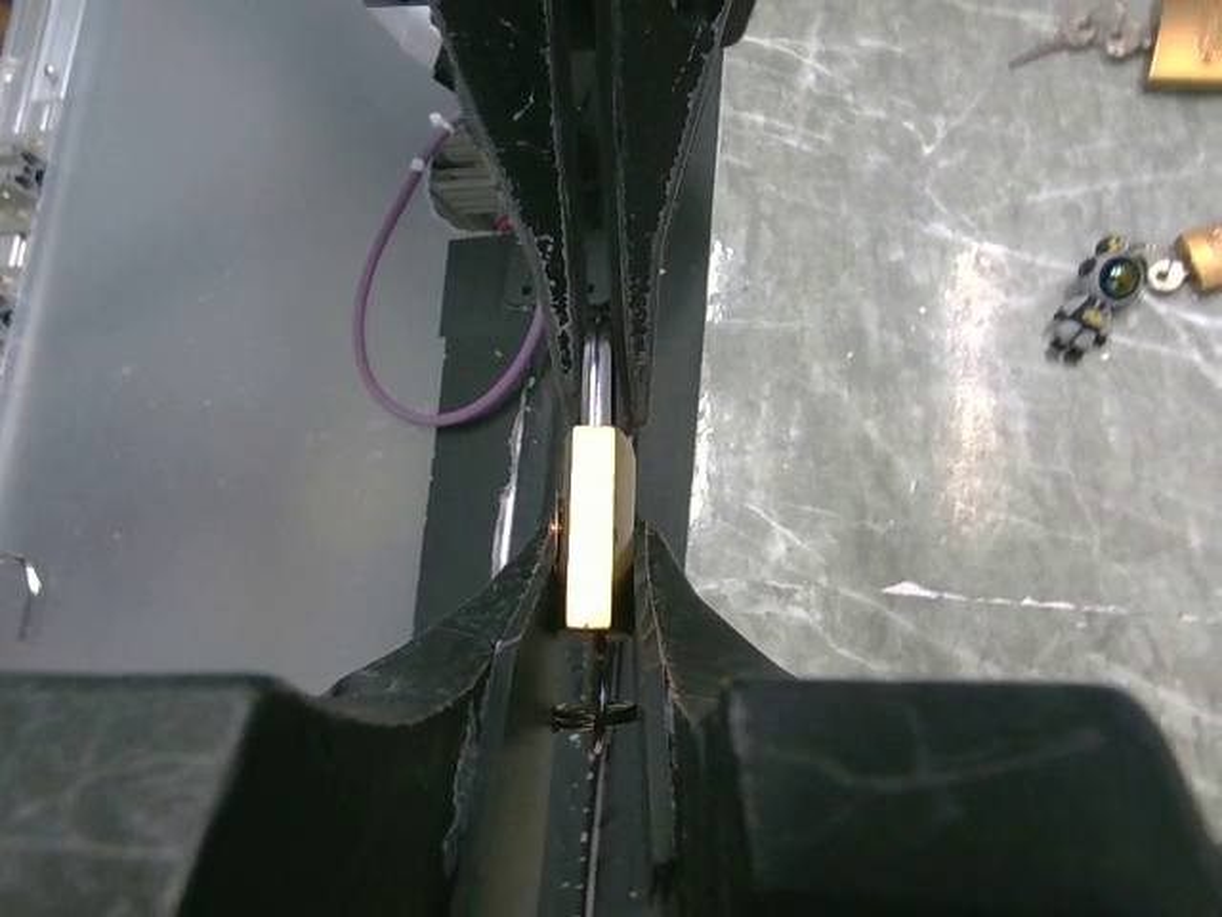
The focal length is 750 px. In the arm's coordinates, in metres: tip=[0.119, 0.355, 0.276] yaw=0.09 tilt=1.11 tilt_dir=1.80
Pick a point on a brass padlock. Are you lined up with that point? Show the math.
Brass padlock: at (1186, 62)
Spot straight below the gripper: (749, 595)
Error right in the picture ≈ 0.229 m
Error up in the picture ≈ 0.261 m
Picture right, in the arm's axes = (cos(yaw), sin(yaw)) = (cos(0.09), sin(0.09)) = (0.996, 0.090)
Picture up, in the arm's axes = (-sin(yaw), cos(yaw)) = (-0.090, 0.996)
Move = error right × picture right + error up × picture up = 0.229 × (0.996, 0.090) + 0.261 × (-0.090, 0.996) = (0.205, 0.281) m
New position = tip + move = (0.119, 0.355) + (0.205, 0.281) = (0.324, 0.636) m
Length of the move = √(0.205² + 0.281²) = 0.348 m
Lined up (within 0.02 m)? 0.348 ≥ 0.02, so no
